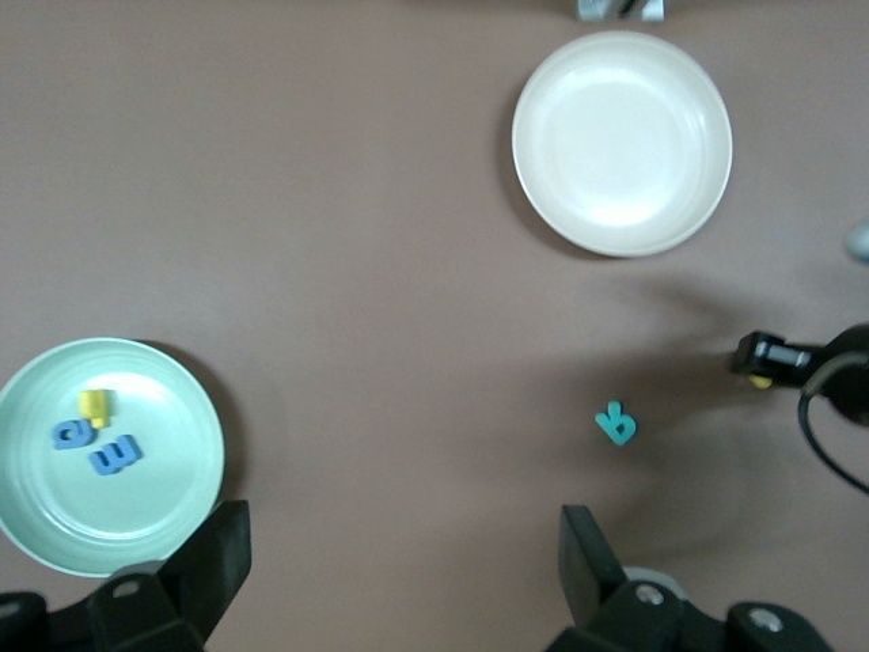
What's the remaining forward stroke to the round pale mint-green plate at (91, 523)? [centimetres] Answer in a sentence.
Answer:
The fingertips would come level with the round pale mint-green plate at (91, 523) after a forward move of 27.8 centimetres.
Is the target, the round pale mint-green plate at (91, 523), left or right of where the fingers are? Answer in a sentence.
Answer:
To reach the round pale mint-green plate at (91, 523), the hand has to go left.
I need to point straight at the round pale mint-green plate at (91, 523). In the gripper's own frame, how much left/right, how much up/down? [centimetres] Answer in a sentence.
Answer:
To line the gripper up with the round pale mint-green plate at (91, 523) in its own frame, it should move 29.2 centimetres left and 13.0 centimetres down.
